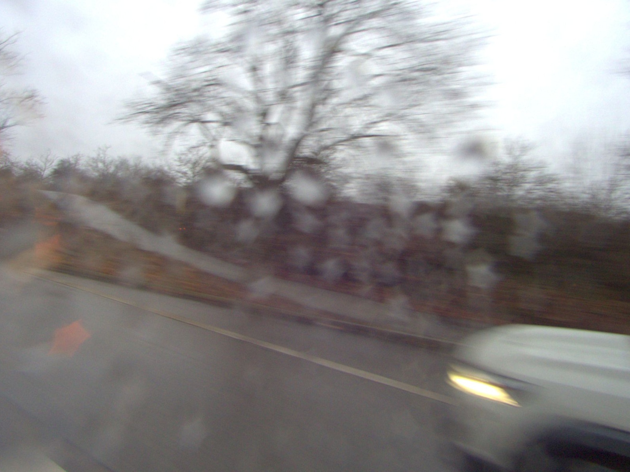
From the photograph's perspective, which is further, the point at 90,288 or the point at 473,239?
the point at 473,239

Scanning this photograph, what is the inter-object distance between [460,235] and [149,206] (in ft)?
46.6

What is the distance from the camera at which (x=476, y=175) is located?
42.9ft

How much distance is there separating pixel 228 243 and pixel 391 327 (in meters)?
7.99

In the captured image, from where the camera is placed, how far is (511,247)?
11.0 m

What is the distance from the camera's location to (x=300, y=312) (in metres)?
8.25

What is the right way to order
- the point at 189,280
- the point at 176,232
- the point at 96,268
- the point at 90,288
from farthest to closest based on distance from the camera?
the point at 176,232 > the point at 96,268 > the point at 189,280 > the point at 90,288

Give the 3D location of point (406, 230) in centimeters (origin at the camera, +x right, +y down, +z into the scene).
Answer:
(302, -17, 1289)

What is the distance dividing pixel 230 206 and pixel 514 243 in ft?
37.9

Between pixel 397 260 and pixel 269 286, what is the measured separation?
3961mm

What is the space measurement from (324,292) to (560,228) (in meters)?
7.28

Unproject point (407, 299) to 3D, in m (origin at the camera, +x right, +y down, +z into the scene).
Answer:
(2.59, 1.71, 10.82)

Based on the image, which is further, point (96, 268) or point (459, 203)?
point (459, 203)

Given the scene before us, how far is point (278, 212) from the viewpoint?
1712 centimetres

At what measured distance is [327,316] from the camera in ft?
27.0

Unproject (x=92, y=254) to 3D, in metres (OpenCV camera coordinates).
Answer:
(-6.35, 0.51, 11.01)

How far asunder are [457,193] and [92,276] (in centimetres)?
1163

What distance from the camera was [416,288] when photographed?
35.4 feet

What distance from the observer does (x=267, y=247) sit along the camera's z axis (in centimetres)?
1353

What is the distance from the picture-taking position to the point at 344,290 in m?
11.3

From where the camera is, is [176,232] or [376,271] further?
[176,232]

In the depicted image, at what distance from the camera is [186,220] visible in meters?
16.3

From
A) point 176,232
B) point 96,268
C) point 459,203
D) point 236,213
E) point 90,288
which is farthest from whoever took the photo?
point 236,213
